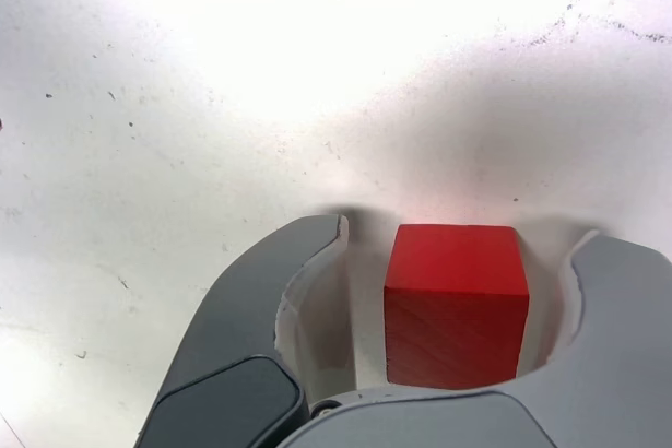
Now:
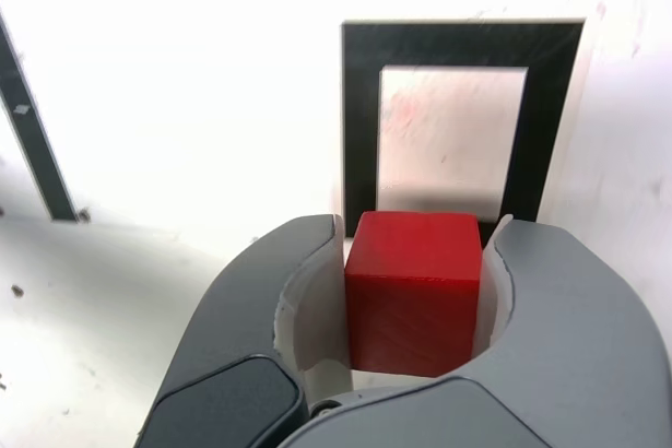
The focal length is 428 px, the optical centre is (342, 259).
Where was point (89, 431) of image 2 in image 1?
[116, 385]
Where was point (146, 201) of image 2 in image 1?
out of view
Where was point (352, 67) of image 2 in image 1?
out of view
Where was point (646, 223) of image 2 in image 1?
out of view
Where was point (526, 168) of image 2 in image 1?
out of view
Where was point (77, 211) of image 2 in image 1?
out of view
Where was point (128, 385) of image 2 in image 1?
[182, 304]
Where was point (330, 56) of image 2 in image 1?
out of view
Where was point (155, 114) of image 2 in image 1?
out of view
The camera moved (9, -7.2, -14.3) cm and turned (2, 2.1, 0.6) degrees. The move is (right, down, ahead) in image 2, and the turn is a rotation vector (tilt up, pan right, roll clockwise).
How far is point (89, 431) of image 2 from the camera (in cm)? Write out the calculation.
Same point in image 1: (116, 385)
Lens distortion: small
Corrected for the turn = (116, 385) rotated by (-2, -2.1, -0.6) degrees = (94, 407)
Disparity in y = 407 − 431 = -24 px
Pixels from centre = 407 − 259 = 148 px
Depth = (focal length × move down − pixels from centre × move ahead) ÷ disparity = (428 × (-7.2) − 148 × (-14.3)) ÷ (-24) = (-3081.6 − (-2116.4)) ÷ (-24) = -965.2 ÷ (-24) = 40.2 cm
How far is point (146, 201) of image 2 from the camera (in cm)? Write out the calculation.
Same point in image 1: out of view, so can't triangulate
Depth ≈ 24.9 cm
